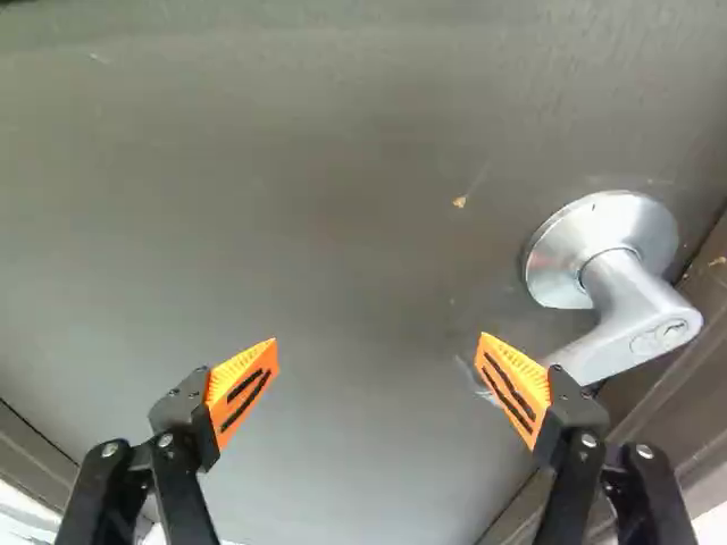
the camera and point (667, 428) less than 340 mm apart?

yep

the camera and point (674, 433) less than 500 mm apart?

yep

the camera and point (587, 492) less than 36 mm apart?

nope

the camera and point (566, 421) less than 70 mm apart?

nope

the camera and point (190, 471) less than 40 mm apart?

nope

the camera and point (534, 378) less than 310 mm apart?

yep

